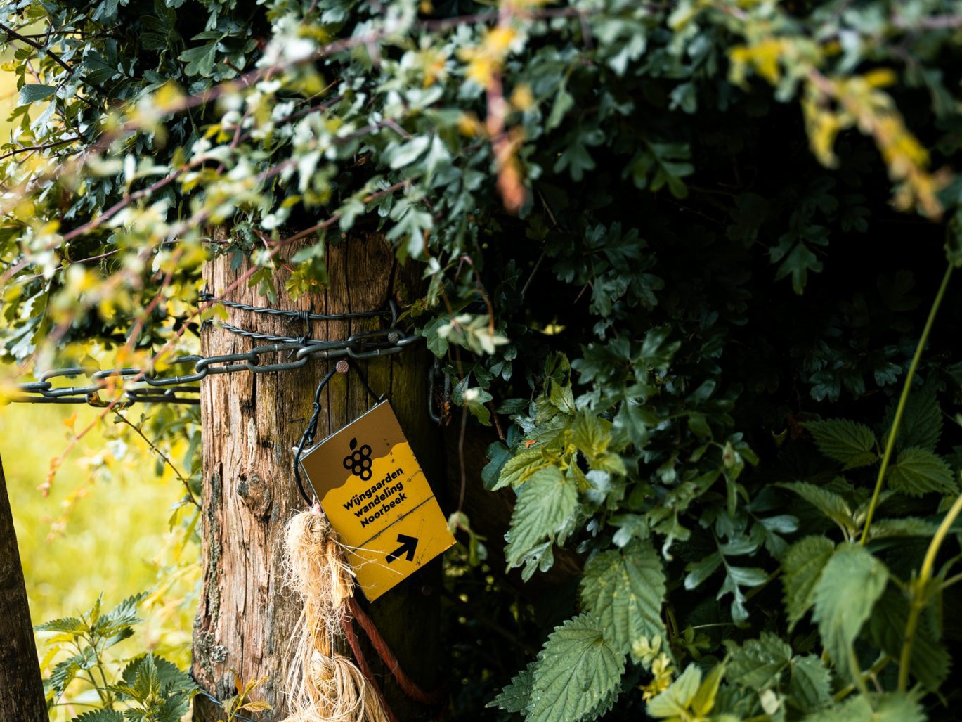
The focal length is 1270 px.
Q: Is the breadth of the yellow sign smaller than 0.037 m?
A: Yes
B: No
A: B
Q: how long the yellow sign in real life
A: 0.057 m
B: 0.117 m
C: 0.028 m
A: B
